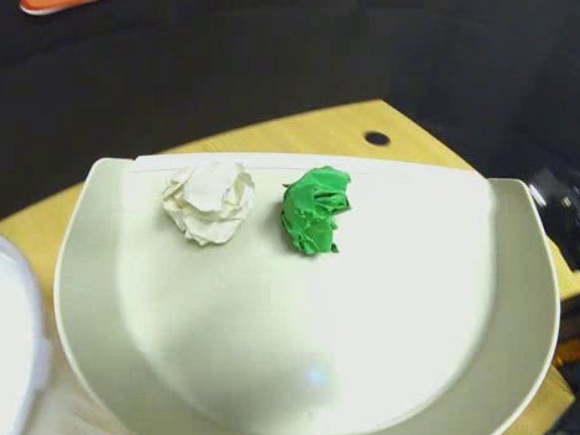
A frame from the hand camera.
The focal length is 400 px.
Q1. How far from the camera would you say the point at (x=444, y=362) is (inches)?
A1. 5.4 inches

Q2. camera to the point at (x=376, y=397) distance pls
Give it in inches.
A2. 5.1 inches

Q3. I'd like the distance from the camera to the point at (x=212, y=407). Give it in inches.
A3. 5.1 inches

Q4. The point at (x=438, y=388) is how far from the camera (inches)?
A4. 5.1 inches

